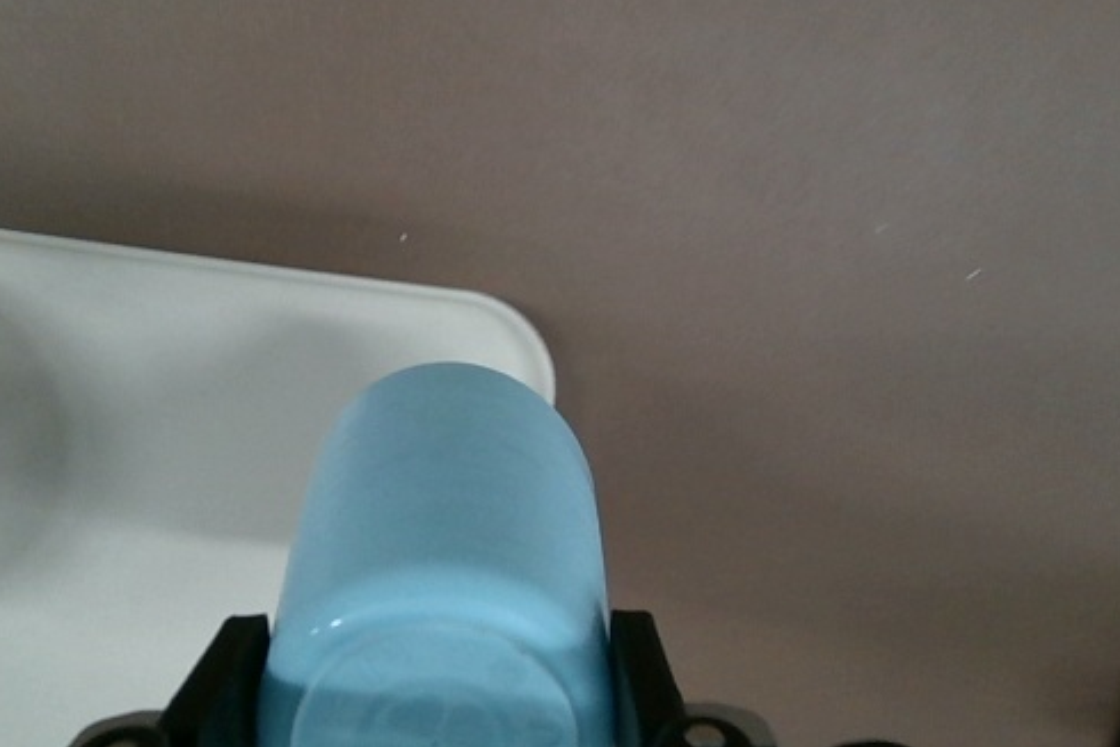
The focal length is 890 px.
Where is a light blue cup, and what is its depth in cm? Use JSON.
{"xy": [435, 697], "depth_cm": 13.0}
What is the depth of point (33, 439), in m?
0.300
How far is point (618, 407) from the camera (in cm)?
31.0
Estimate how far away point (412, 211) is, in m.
0.294
